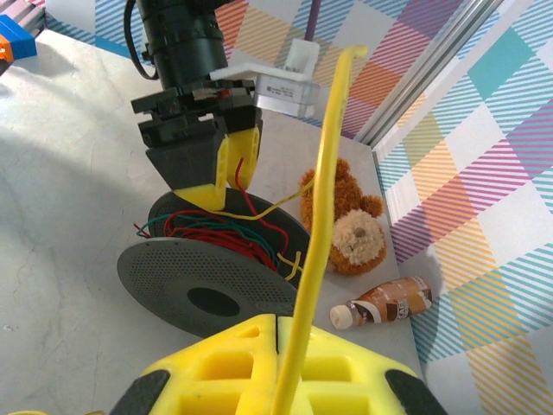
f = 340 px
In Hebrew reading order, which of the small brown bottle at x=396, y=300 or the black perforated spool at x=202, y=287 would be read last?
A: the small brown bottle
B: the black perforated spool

B

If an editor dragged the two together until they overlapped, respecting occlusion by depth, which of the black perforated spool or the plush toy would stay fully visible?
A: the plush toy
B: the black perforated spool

B

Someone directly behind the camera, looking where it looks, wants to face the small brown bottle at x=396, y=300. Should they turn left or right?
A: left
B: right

B

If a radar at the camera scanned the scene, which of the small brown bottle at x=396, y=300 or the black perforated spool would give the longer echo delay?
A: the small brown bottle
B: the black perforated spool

A

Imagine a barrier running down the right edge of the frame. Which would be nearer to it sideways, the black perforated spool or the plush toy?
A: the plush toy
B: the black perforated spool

A

